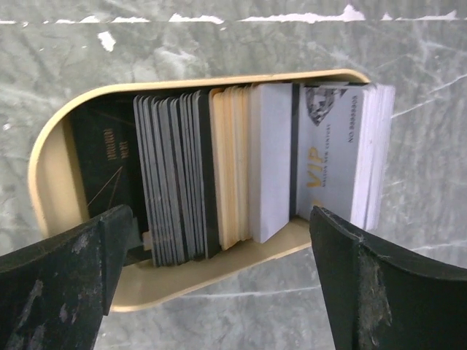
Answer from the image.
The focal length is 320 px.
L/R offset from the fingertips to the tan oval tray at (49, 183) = 0.078 m to the left
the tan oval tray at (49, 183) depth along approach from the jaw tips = 0.007 m
